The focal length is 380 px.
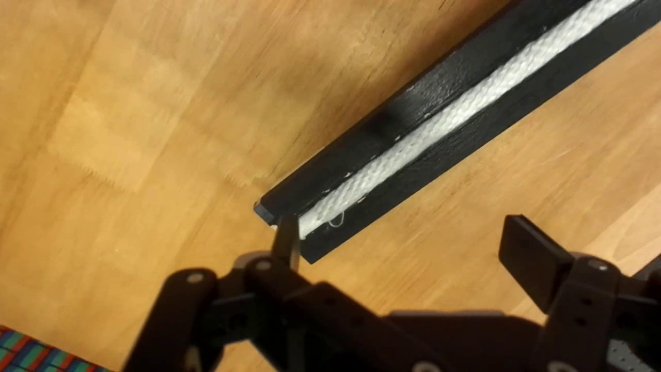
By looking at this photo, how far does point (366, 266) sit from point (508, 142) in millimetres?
174

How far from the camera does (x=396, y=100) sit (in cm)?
25.5

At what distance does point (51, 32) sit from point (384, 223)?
30.6cm

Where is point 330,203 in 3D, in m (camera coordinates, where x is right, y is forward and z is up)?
(-0.001, 0.279, -0.012)

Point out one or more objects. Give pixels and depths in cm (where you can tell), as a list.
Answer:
- long black bar (359, 150): 26.8 cm
- white braided rope (443, 122)

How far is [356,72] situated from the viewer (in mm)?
301

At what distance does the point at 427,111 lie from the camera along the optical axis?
25.8 centimetres

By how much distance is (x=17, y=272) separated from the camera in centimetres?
36.3

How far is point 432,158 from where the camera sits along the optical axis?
0.271 m

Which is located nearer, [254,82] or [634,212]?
[254,82]

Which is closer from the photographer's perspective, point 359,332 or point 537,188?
point 359,332

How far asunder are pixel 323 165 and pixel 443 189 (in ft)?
0.431

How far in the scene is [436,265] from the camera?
14.95 inches

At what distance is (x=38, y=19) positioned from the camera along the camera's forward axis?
0.276 m

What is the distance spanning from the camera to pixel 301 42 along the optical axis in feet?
0.952

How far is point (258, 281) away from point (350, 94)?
22.8 centimetres

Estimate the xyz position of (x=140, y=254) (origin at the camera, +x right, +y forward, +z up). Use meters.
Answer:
(-0.182, 0.361, -0.063)

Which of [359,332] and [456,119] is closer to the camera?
[359,332]
